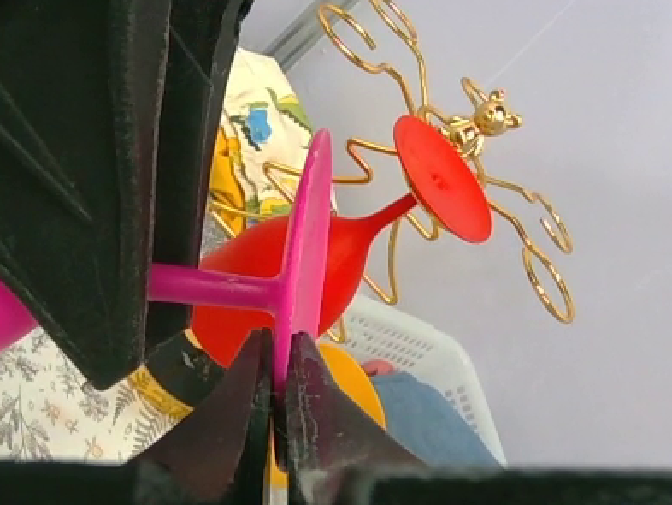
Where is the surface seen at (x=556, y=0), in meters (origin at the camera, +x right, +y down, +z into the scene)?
(0.234, -0.268, 0.732)

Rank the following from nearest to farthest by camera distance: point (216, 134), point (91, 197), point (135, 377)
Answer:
point (91, 197)
point (216, 134)
point (135, 377)

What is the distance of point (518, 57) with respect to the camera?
75.5cm

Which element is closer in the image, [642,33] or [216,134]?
[216,134]

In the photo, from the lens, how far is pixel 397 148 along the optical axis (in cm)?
32.0

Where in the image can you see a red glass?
(416,184)

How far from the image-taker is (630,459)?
0.658 meters

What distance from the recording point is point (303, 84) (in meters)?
0.948

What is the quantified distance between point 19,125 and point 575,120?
67.5cm

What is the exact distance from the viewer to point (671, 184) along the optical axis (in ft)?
2.144

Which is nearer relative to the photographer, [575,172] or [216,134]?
[216,134]

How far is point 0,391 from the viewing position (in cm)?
43.1

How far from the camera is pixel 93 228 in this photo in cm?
12.6

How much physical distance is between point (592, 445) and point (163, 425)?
42.5cm

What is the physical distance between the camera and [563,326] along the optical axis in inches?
27.82

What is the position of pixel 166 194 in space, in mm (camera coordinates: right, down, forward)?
(-39, -13, 151)

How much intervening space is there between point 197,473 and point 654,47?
28.20 inches

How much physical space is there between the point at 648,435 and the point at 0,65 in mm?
673
